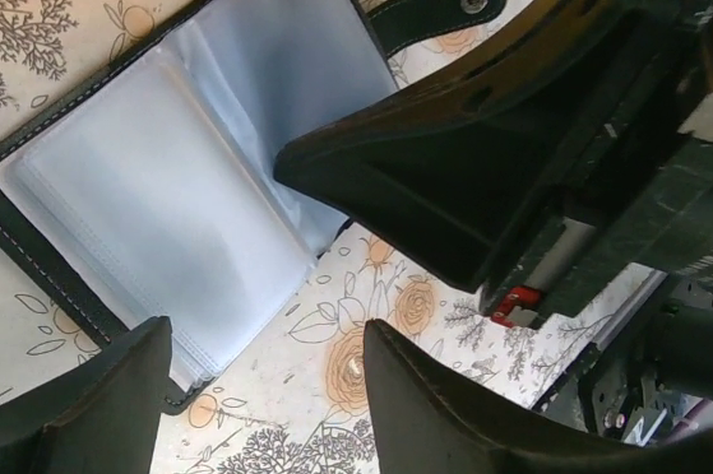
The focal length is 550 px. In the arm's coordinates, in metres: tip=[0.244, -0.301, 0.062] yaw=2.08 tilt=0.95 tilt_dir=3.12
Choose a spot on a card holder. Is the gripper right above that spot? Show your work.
Card holder: at (124, 195)
Where the gripper would land: (197, 304)
Error right in the image: about -0.022 m
Error up in the image: about 0.036 m
Image right, in the arm's axes = (cos(yaw), sin(yaw)) = (cos(2.08), sin(2.08)) = (-0.487, 0.873)
Image up, in the arm's axes = (-sin(yaw), cos(yaw)) = (-0.873, -0.487)
Move = error right * image right + error up * image up = -0.022 * (-0.487, 0.873) + 0.036 * (-0.873, -0.487) = (-0.021, -0.037) m
New position = tip + move = (0.244, -0.301) + (-0.021, -0.037) = (0.223, -0.338) m
Distance to move = sqrt((-0.021)^2 + (-0.037)^2) = 0.043 m
Lined up (within 0.02 m)? 0.043 >= 0.02, so no
